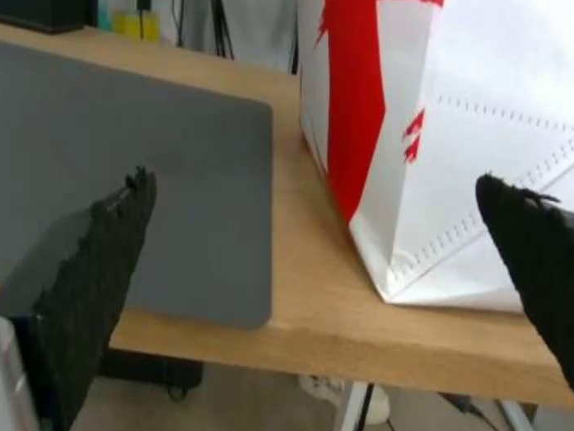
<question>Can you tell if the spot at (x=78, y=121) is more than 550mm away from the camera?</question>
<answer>Nope</answer>
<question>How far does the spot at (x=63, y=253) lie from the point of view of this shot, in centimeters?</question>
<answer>8.6cm</answer>
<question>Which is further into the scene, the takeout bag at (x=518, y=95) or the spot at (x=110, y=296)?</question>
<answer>The takeout bag at (x=518, y=95)</answer>
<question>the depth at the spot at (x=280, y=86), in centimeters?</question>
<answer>67.2cm</answer>
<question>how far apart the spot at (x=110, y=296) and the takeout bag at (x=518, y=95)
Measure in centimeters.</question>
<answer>21.2cm</answer>
